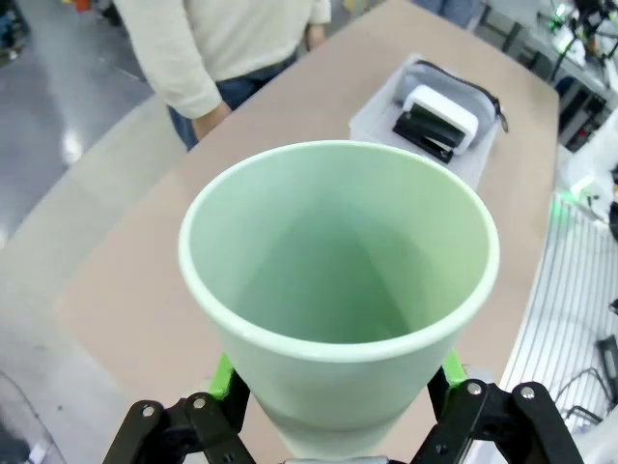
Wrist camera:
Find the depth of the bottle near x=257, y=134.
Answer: I'd need a view that shows the bottle, and this one doesn't.
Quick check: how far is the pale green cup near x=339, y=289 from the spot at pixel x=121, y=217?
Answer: 64.4 in
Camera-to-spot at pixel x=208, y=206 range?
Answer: 3.7 in
